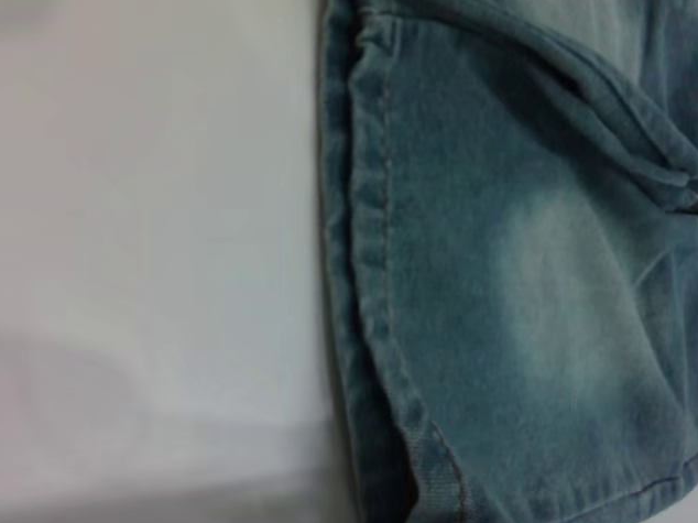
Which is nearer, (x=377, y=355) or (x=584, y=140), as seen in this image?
(x=377, y=355)

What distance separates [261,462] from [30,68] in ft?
0.331

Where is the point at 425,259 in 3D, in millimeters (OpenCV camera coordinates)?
(24, -1, 210)

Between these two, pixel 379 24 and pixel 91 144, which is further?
pixel 379 24

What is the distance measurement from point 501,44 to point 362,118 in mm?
70

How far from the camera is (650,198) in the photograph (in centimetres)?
32.3

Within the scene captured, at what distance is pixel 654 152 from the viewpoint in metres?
0.299

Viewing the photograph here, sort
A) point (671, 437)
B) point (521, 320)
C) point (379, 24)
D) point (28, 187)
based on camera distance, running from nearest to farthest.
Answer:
1. point (28, 187)
2. point (379, 24)
3. point (521, 320)
4. point (671, 437)

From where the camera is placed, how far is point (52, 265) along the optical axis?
129 mm

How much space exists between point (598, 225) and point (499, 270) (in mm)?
92

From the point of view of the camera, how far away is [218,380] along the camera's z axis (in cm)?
15.5

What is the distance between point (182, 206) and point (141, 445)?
0.052 m

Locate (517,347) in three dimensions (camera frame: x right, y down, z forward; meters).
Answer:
(0.064, 0.033, 0.255)

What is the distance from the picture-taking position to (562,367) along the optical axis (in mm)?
283

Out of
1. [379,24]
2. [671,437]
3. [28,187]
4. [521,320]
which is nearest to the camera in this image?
[28,187]

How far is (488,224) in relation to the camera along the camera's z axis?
24.3cm

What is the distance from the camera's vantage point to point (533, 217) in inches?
10.61

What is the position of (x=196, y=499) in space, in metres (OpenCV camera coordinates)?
(-0.034, 0.053, 0.149)

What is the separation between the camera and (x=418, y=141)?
0.697 ft

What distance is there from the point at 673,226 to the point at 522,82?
0.486 ft

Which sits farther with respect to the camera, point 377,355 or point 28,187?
point 377,355

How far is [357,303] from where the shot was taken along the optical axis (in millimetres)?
187

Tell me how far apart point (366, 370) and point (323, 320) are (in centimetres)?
2.1
